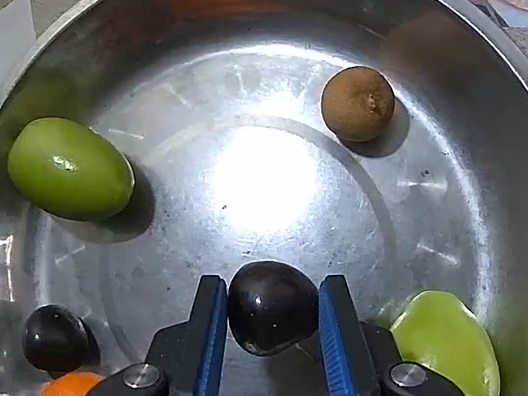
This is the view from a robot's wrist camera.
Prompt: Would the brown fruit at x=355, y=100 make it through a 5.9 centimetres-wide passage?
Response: Yes

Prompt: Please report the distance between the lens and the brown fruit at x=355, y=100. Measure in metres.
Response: 0.146 metres

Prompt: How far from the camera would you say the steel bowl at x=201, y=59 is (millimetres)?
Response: 184 millimetres

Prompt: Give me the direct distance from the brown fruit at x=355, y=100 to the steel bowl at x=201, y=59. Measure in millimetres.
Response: 71 millimetres

